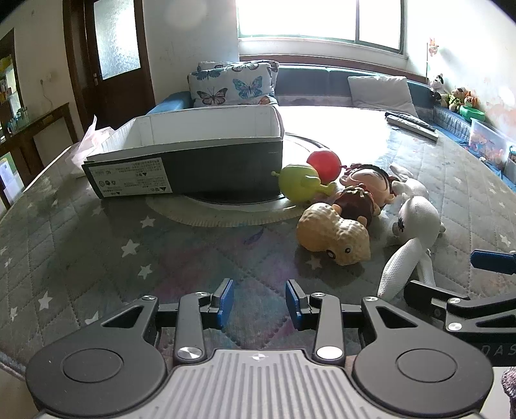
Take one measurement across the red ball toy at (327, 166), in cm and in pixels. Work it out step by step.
Real size ≈ 4.6 cm
Opposite edges: (315, 150), (336, 179)
Size in the image = √((336 − 315)² + (179 − 150)²) = 36 px
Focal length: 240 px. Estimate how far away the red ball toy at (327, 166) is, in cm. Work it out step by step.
Depth = focal length × real size ÷ size in the image = 240 × 4.6 ÷ 36 = 30.7 cm
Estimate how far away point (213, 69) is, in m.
1.38
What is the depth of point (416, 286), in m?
0.14
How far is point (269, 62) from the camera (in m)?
1.42
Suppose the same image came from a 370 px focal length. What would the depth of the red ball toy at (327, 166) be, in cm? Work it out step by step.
Depth = focal length × real size ÷ size in the image = 370 × 4.6 ÷ 36 = 47.3 cm
